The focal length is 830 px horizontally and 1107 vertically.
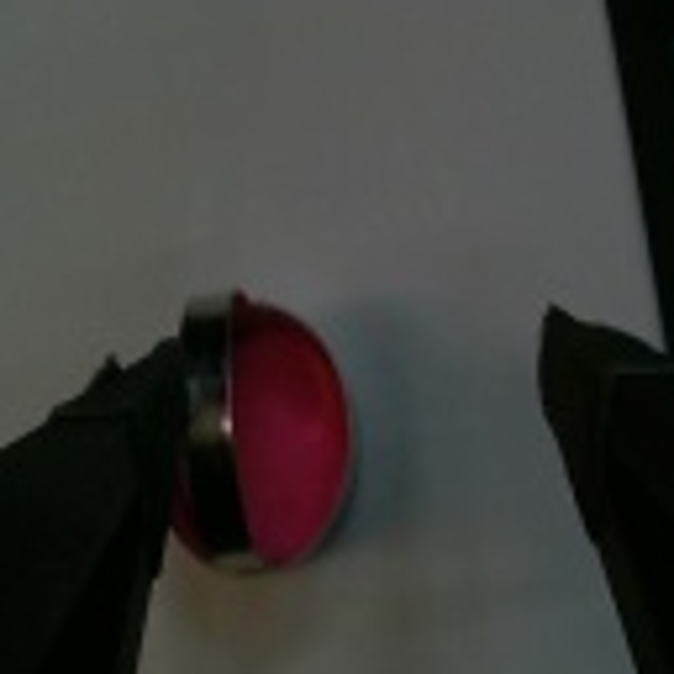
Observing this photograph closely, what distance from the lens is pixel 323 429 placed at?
241mm

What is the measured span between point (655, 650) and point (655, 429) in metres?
0.023

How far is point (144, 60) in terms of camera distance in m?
0.276

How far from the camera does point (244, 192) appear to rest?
0.866 feet

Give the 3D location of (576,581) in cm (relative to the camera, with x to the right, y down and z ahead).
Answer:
(6.6, 5.1, 23.3)

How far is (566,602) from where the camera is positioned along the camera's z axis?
0.232m

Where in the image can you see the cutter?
(197, 450)

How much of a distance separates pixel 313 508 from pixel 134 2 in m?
0.147

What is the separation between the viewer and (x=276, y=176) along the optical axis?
0.263 metres

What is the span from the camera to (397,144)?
259mm

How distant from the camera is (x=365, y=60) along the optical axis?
26.5cm

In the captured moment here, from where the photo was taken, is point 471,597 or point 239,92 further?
point 239,92

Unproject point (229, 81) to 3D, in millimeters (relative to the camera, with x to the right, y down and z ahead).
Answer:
(-36, -64, 270)

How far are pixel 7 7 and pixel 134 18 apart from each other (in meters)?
0.049

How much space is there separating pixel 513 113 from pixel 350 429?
0.305 feet

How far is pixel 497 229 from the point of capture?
25.1 cm

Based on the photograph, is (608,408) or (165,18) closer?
(608,408)

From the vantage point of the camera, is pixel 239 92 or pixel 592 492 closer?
pixel 592 492
